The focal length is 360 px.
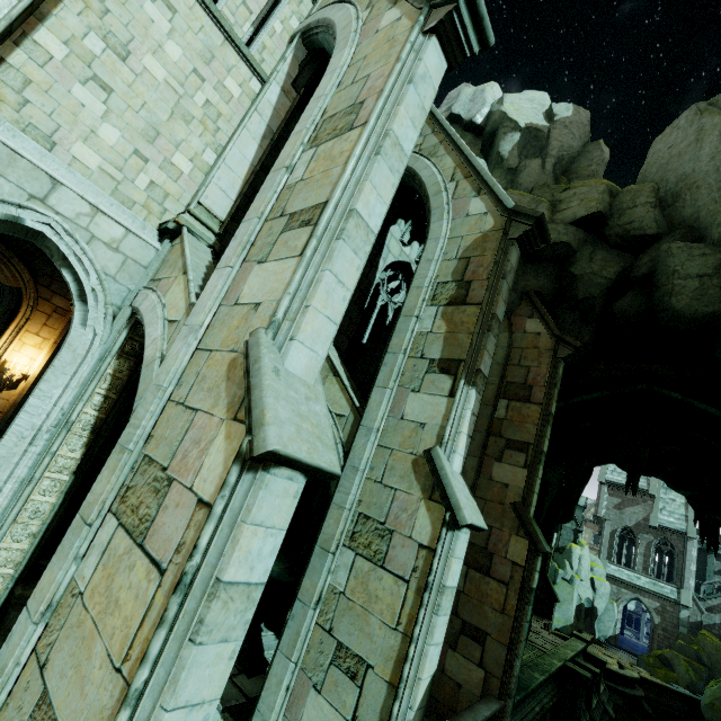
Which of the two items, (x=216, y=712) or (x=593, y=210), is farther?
(x=593, y=210)

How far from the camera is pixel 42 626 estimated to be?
3.56 meters

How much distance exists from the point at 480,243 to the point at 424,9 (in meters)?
4.36

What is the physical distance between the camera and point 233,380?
12.0ft

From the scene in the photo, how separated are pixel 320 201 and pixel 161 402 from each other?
306cm

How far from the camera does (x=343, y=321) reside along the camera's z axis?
11602 mm

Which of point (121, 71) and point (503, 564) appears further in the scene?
point (503, 564)

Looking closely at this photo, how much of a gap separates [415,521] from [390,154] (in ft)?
18.6

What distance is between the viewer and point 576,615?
113ft

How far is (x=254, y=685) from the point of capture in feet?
25.9

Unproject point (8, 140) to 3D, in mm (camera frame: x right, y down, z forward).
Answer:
(-5619, -3515, 5754)

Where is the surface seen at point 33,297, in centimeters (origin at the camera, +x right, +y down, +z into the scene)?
(-936, -179, 1031)

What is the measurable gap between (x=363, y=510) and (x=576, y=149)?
60.5 feet

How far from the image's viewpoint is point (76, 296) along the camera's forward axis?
21.9 ft

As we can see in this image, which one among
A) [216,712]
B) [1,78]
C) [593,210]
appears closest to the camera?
[1,78]

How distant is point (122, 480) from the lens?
13.1ft

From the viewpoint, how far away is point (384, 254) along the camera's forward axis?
12922 millimetres

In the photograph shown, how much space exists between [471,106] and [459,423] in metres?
19.4

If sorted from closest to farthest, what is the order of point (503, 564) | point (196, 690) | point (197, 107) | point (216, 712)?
point (196, 690) → point (216, 712) → point (197, 107) → point (503, 564)

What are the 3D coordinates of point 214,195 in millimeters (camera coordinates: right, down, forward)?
(-3279, -3709, 8102)

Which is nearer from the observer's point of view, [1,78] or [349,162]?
[349,162]

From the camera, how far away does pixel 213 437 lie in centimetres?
341

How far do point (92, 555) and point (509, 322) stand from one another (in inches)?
525
